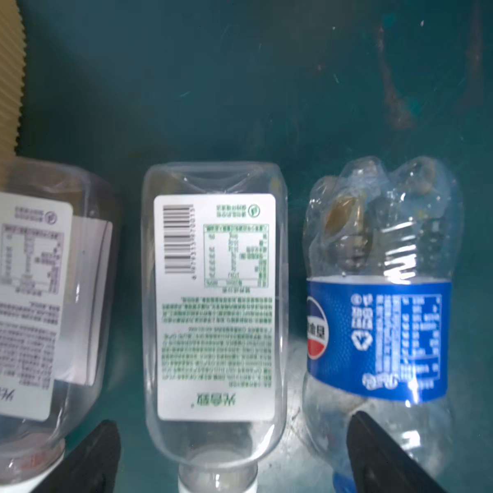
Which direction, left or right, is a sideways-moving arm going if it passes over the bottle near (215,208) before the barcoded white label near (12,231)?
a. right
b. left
b
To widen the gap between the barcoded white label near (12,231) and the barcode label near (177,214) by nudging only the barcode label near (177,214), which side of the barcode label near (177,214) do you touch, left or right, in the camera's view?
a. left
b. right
a
